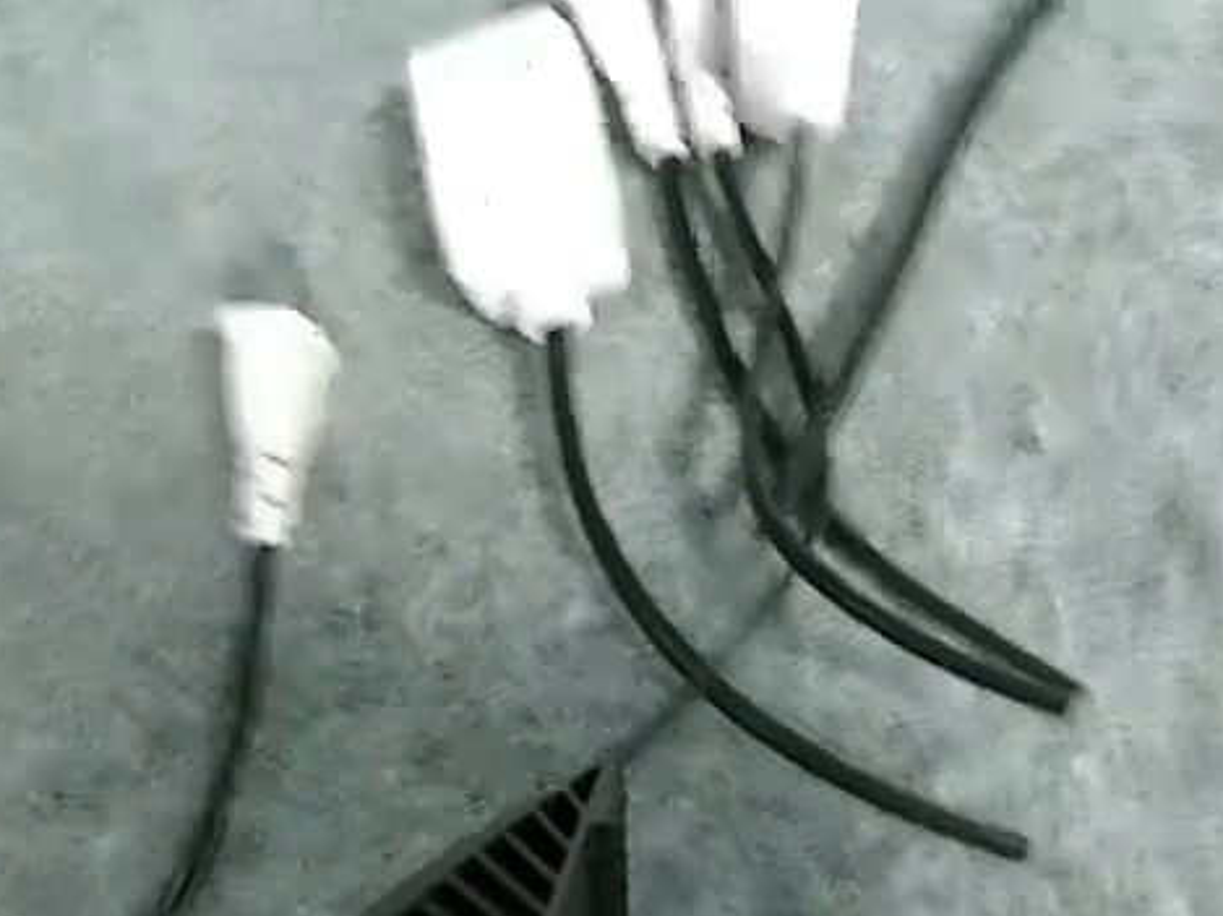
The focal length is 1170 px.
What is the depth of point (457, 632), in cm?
19.8
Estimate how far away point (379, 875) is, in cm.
18.7
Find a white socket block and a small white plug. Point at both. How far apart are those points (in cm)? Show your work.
White socket block: at (517, 168), depth ~ 19.9 cm
Small white plug: at (272, 418), depth ~ 19.7 cm
Difference in the image plane ~ 5.9 cm
Depth difference = 19.9 - 19.7 = 0.2 cm
Distance = sqrt(difference in the image plane**2 + depth difference**2) = sqrt(5.9**2 + 0.2**2) = 5.9 cm
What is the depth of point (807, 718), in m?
0.189
